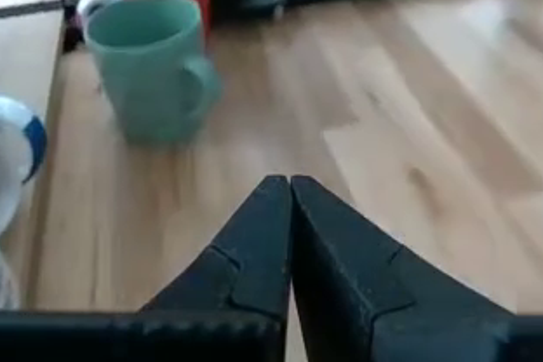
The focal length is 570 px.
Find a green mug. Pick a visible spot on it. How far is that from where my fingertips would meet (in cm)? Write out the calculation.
Where the fingertips would meet: at (294, 202), depth ≈ 11.0 cm
Green mug: at (155, 87), depth ≈ 40.9 cm
Ahead = object depth − fingertip depth = 40.9 − 11.0 = 29.9 cm
Right of the fingertips ≈ -7.3 cm
Down from the fingertips ≈ -3.1 cm
Distance = √(ahead² + right² + down²) = √(29.9² + (-7.3)² + (-3.1)²) = 30.9 cm
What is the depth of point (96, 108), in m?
0.50
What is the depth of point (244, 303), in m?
0.06
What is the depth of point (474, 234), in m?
0.36
